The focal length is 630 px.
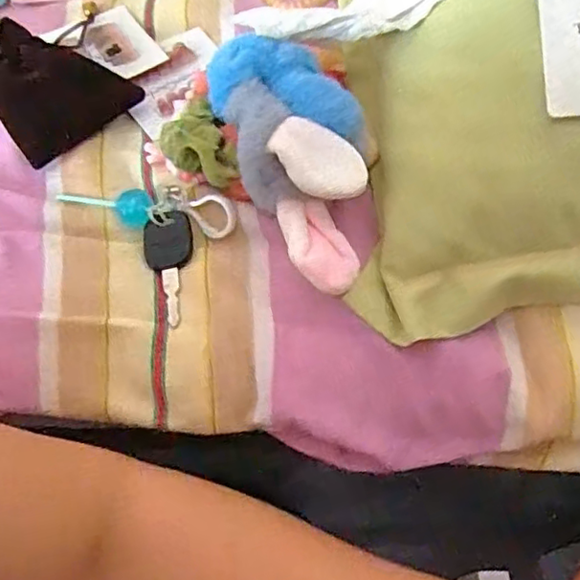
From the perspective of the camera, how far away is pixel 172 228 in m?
0.334

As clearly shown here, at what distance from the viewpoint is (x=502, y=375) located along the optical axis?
0.315 m

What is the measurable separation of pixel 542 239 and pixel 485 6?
129mm

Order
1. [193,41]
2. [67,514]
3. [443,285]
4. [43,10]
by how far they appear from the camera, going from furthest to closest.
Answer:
[43,10] → [193,41] → [443,285] → [67,514]

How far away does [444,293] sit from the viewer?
30.4 cm

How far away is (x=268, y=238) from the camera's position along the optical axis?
1.048 feet

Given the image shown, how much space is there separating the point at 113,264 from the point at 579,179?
0.768ft

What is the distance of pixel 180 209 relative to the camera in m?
0.335

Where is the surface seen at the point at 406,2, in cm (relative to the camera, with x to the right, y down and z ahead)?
(6.5, -16.0, 33.3)

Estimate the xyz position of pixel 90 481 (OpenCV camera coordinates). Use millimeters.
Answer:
(-88, 84, 290)

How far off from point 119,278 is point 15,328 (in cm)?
5.5

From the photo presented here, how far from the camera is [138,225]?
336mm

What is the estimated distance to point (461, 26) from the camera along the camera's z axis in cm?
31.8

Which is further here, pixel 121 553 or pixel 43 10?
pixel 43 10

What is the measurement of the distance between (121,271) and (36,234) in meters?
0.054

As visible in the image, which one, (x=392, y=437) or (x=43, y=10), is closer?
(x=392, y=437)

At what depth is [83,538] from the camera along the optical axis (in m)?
0.275

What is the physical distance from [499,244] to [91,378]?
0.691 feet

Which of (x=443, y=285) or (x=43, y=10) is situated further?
(x=43, y=10)

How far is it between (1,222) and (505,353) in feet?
0.898

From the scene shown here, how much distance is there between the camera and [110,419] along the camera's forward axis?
1.065 ft

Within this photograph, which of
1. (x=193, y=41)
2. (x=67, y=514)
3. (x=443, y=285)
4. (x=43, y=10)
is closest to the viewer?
(x=67, y=514)

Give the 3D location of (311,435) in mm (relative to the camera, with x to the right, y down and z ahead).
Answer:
(11, 70, 314)
